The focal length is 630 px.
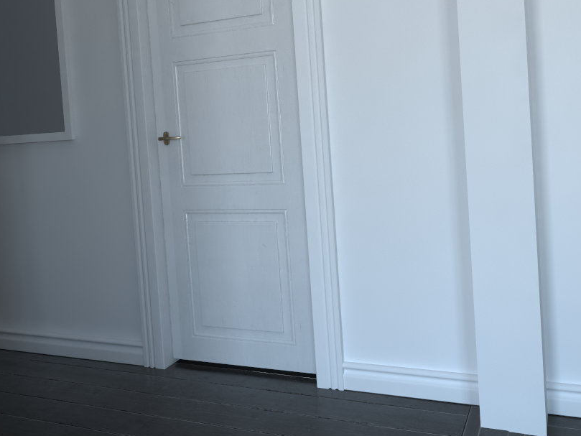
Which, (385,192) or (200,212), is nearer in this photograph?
(385,192)

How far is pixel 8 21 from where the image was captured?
3249mm

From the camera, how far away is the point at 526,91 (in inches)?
85.1

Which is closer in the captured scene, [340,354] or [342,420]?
[342,420]

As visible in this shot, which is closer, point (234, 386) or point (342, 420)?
point (342, 420)

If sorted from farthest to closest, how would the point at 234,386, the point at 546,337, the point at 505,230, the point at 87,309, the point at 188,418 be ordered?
the point at 87,309, the point at 234,386, the point at 188,418, the point at 546,337, the point at 505,230

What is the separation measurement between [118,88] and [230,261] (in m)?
1.01

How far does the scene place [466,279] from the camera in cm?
256

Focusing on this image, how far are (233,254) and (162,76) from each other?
926 millimetres

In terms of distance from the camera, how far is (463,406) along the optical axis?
2.61 metres

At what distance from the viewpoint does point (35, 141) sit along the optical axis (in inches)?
130

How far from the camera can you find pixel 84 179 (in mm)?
3237

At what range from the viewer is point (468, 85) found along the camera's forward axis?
2.23 meters

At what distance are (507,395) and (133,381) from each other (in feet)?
5.48

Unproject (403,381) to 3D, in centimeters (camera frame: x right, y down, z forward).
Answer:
(47, 67, 272)

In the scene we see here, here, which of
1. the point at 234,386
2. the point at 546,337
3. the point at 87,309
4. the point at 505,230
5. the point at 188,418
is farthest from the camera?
the point at 87,309

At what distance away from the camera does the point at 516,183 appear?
2.23m

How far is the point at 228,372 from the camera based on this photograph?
3102mm

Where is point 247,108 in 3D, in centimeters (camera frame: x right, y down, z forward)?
(-20, -50, 287)

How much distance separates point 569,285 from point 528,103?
72 cm

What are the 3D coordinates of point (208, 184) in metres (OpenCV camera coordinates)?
(-0.39, -0.16, 3.02)

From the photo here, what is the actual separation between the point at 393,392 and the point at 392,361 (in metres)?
0.12

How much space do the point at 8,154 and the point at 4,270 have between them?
2.15 ft
